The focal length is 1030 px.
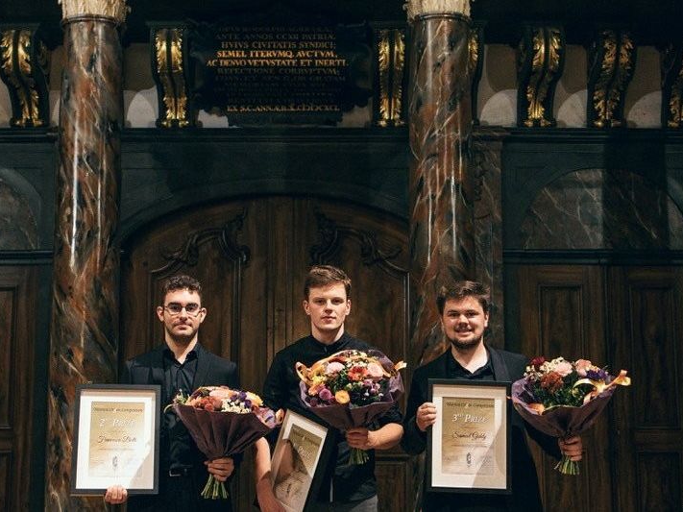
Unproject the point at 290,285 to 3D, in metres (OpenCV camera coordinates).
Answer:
(-0.41, 0.24, 8.32)

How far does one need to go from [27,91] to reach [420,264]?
3730mm

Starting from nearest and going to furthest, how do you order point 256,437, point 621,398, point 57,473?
point 256,437
point 57,473
point 621,398

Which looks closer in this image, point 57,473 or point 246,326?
point 57,473

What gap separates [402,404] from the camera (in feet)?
27.1

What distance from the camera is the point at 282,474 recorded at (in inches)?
190

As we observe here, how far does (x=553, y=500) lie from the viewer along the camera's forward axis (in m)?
8.10

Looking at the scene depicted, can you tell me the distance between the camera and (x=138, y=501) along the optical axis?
4.97 m

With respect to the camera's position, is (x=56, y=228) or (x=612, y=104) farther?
(x=612, y=104)

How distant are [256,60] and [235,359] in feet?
7.87

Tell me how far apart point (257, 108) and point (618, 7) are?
2.95 meters

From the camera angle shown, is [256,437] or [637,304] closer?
[256,437]

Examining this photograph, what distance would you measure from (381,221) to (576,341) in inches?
72.0

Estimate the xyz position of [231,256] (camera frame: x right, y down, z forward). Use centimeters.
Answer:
(-89, 0, 834)

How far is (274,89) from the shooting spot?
329 inches

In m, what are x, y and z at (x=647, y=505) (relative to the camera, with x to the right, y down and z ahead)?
(2.39, 1.95, 8.08)

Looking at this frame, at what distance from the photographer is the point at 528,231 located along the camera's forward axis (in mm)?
8353

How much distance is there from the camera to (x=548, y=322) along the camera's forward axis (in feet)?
27.1

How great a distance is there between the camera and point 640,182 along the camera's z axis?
8.43 m

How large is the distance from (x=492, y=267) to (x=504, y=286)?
188mm

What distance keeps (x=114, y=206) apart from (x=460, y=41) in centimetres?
258

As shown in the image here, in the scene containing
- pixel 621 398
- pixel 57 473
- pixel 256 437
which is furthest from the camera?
pixel 621 398

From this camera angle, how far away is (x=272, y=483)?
4833mm
